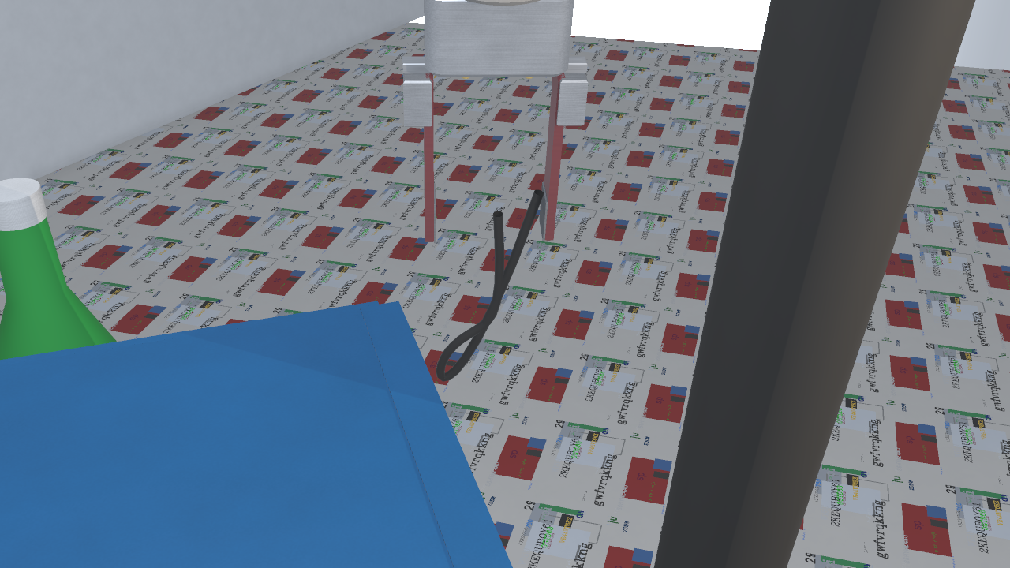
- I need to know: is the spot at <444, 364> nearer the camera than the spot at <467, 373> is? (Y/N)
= Y
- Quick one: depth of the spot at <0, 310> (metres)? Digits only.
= 2.80
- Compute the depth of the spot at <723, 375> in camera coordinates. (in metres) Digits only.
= 0.30
